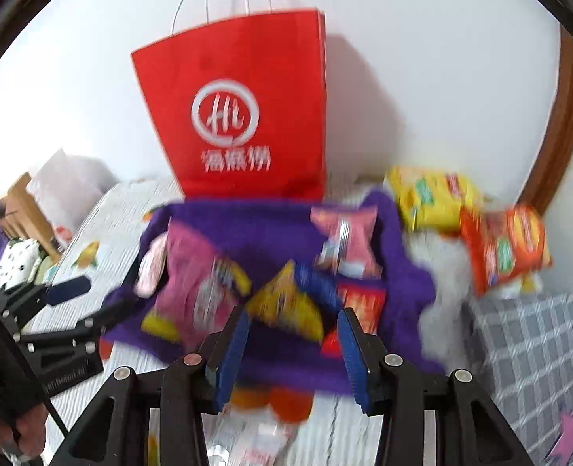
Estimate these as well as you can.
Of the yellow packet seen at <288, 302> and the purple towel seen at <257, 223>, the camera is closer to the yellow packet.
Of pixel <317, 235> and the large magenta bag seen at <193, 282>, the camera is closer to the large magenta bag seen at <193, 282>.
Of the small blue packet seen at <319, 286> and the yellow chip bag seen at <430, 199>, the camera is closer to the small blue packet.
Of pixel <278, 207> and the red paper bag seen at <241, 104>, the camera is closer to the red paper bag seen at <241, 104>.
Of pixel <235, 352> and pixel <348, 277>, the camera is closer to pixel <235, 352>.
